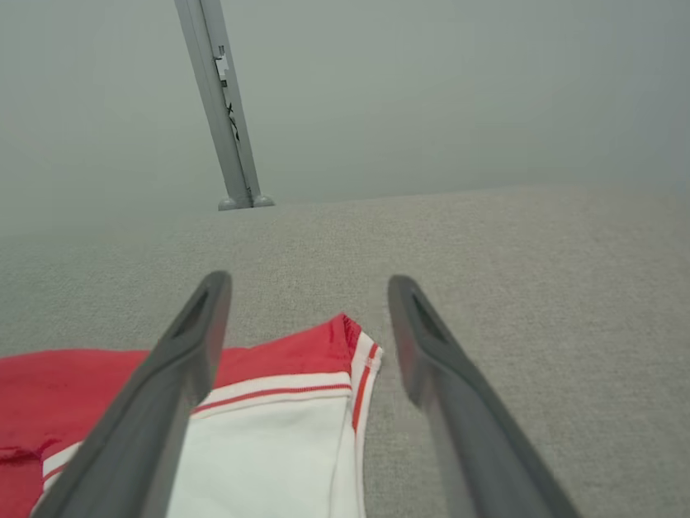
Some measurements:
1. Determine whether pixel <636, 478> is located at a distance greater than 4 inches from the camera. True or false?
True
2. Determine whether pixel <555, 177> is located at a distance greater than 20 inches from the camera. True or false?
True
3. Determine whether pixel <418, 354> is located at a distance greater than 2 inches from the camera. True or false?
True
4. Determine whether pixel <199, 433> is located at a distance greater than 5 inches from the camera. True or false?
True
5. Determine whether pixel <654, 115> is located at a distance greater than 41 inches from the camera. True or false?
False
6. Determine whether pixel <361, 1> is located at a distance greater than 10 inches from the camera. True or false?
True
